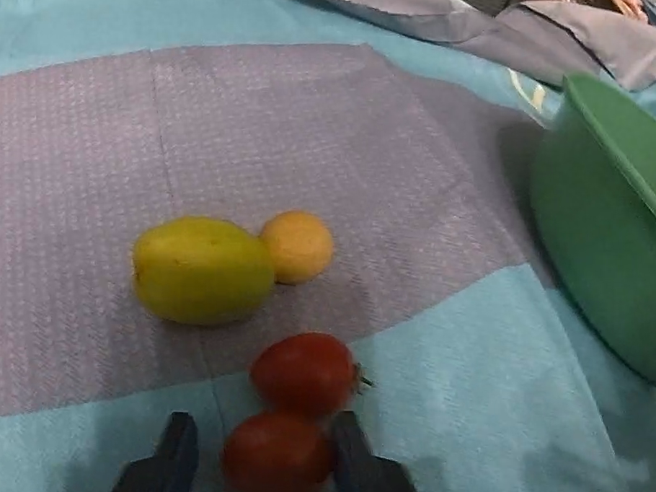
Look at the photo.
To grasp the yellow-green round fruit seen at column 198, row 272, the gripper must open about 44 mm.
From the viewpoint of this photo, the green bowl seen at column 647, row 246 is 128 mm away.
